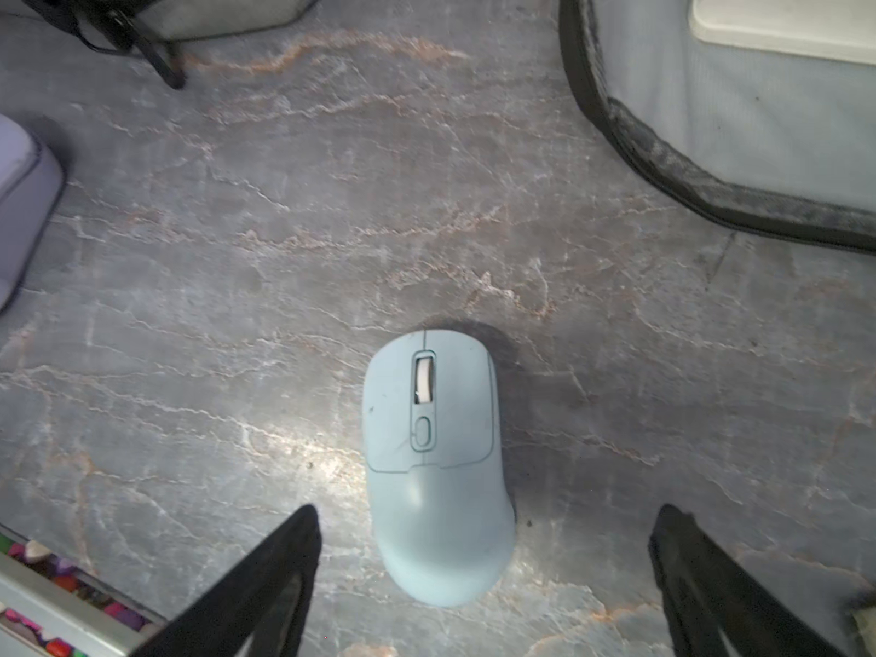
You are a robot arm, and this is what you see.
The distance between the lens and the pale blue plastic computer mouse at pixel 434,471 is 14.0 cm.
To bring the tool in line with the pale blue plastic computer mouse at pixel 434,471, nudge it left.
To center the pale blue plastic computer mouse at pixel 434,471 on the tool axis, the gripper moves 1.8 cm left and 2.1 cm down.
